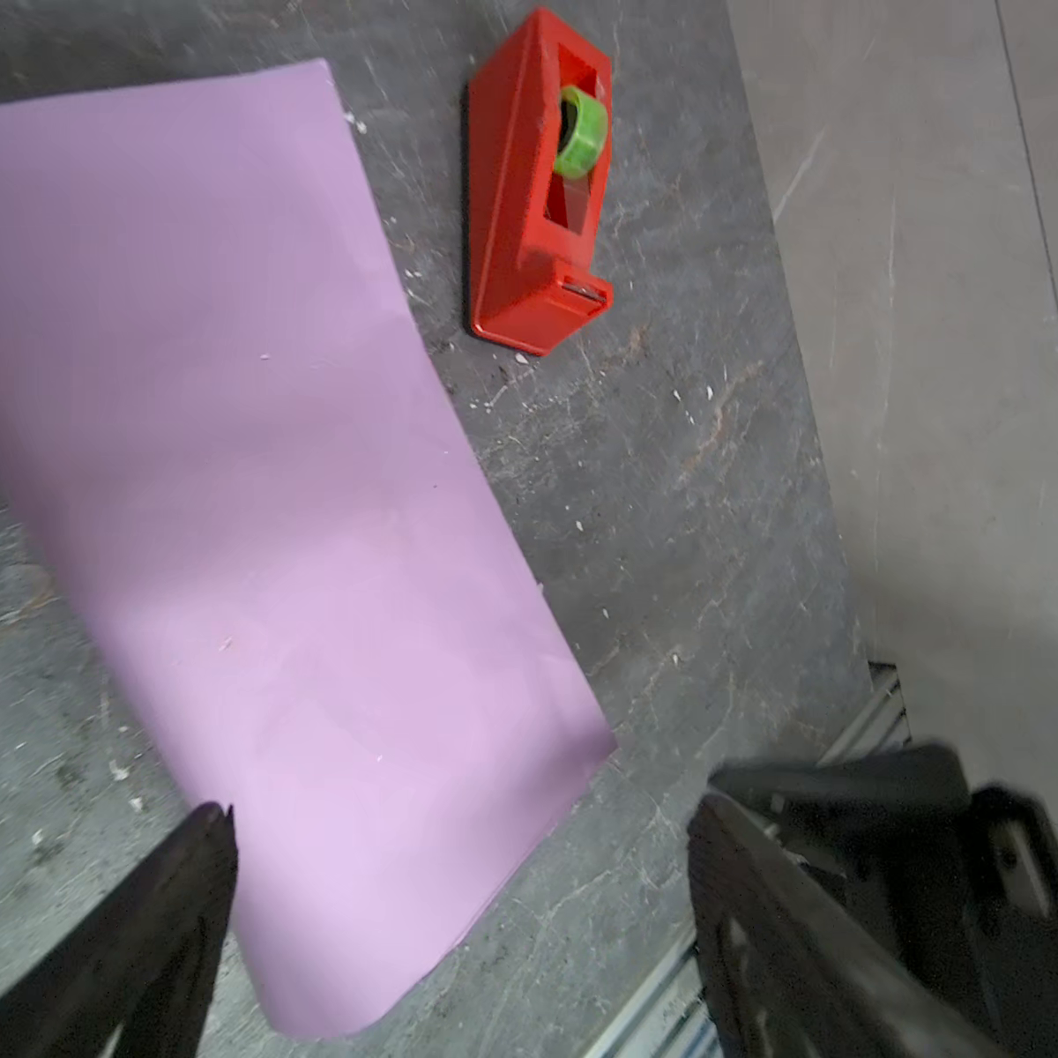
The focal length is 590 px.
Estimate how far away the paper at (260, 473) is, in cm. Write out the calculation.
Physical span ~ 26.8 cm
Edges: (53, 97), (494, 897)
Span in the image = sqrt((494 - 53)**2 + (897 - 97)**2) = 913 px
Distance from the camera = focal length * physical span / span in the image = 590 * 26.8 / 913 = 17.3 cm
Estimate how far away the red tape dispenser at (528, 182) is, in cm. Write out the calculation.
Physical span ~ 7.7 cm
Edges: (469, 182), (607, 182)
Span in the image = 607 - 469 = 138 px
Distance from the camera = focal length * physical span / span in the image = 590 * 7.7 / 138 = 32.9 cm
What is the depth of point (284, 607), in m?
0.182
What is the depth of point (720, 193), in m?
0.538
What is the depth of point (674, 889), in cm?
39.8
